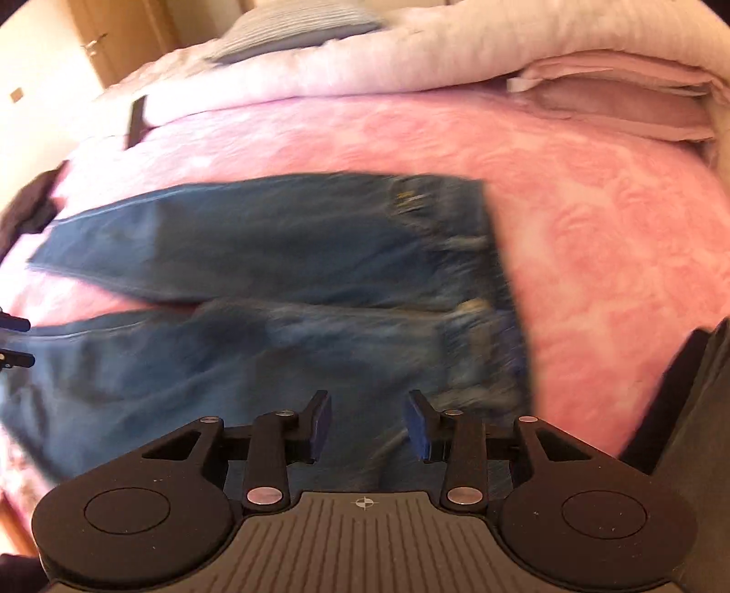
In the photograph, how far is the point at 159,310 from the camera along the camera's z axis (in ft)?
1.071

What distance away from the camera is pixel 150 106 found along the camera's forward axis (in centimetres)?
70.5

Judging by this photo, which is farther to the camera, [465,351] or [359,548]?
[465,351]

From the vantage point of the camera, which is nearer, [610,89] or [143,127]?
[610,89]

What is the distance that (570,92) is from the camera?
0.413 m

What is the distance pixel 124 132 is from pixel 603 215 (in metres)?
1.235

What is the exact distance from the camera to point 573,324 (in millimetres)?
253

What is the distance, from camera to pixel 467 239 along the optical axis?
11.88 inches

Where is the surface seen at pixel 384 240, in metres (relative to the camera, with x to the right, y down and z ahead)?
(0.025, -0.065, 0.321)

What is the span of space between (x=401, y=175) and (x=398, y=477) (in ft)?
1.107

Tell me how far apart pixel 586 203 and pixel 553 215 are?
6.4 centimetres

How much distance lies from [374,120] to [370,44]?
6.44 inches

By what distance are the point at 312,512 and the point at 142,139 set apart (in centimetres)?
105.7

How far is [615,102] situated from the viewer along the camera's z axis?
383mm

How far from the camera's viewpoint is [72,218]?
1.852 ft

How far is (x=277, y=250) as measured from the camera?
0.347 m

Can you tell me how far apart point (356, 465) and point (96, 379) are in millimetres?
302

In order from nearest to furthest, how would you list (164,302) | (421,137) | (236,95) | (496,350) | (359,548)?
(359,548) < (496,350) < (164,302) < (421,137) < (236,95)

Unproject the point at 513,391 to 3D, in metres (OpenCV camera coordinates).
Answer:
(0.110, 0.059, 0.220)

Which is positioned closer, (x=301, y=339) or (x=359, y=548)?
(x=359, y=548)

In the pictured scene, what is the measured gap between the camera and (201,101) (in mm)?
655

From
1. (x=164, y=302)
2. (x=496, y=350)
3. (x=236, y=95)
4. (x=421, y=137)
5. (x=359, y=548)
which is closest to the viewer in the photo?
(x=359, y=548)

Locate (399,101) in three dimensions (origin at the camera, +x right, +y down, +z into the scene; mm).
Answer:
(75, -373, 529)
